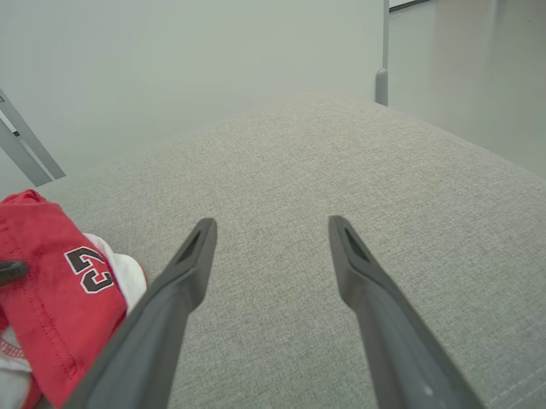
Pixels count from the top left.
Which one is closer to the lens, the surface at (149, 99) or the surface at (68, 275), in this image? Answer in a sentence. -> Weighing the surface at (149, 99) against the surface at (68, 275) for camera distance, the nearer is the surface at (68, 275).
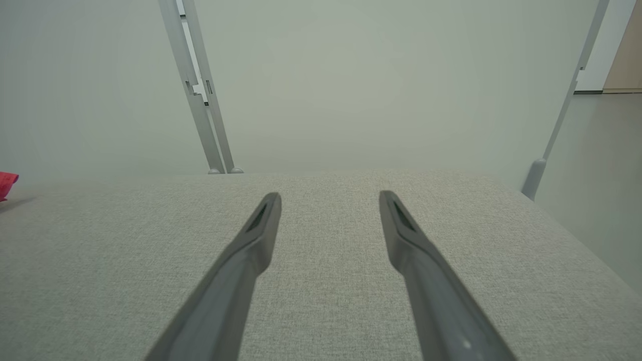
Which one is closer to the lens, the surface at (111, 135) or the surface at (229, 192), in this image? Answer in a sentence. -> Weighing the surface at (111, 135) against the surface at (229, 192) for camera distance, the nearer is the surface at (229, 192).
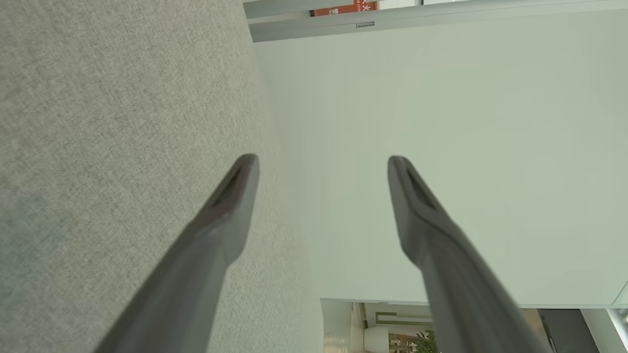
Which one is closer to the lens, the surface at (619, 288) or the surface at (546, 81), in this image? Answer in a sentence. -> Weighing the surface at (619, 288) against the surface at (546, 81) for camera distance, the nearer is the surface at (546, 81).
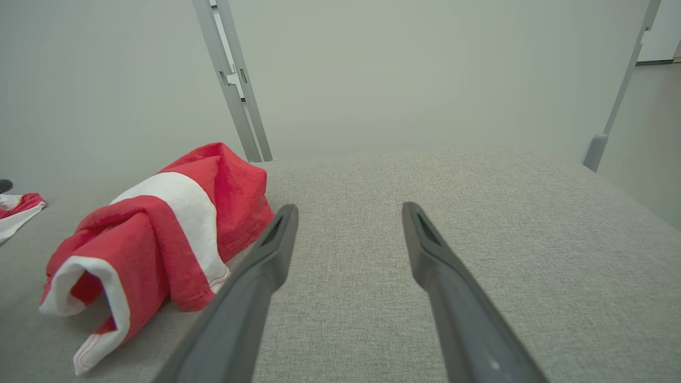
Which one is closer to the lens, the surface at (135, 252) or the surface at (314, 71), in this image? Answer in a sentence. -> Weighing the surface at (135, 252) against the surface at (314, 71) for camera distance, the nearer is the surface at (135, 252).
